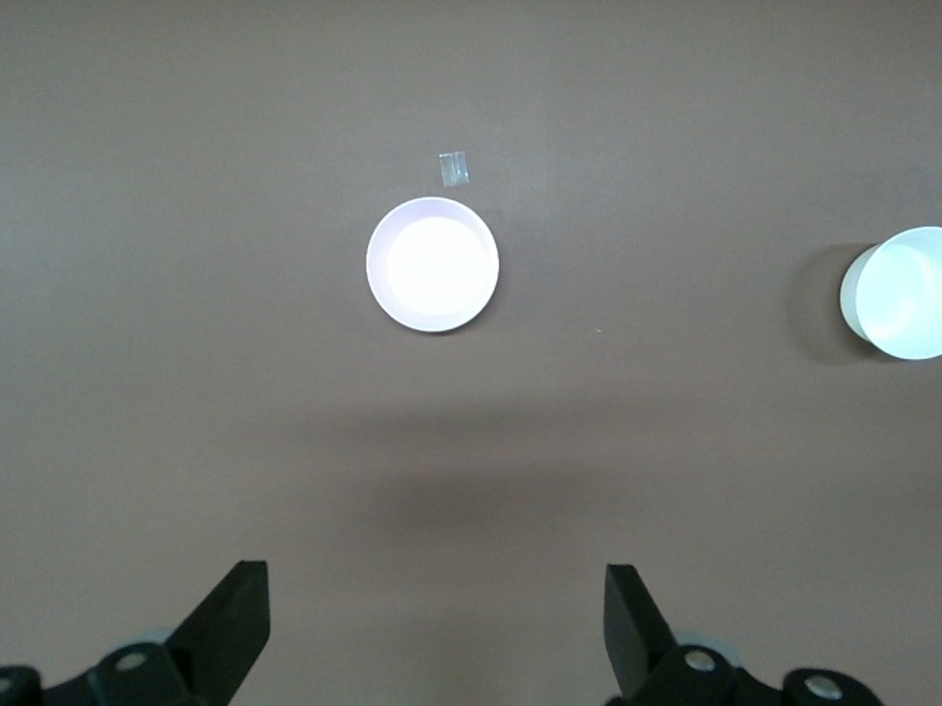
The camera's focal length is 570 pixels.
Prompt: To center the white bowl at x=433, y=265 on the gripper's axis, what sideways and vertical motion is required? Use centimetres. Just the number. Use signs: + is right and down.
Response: [-3.1, -11.8]

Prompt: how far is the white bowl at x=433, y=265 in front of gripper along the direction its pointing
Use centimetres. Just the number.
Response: 39.7

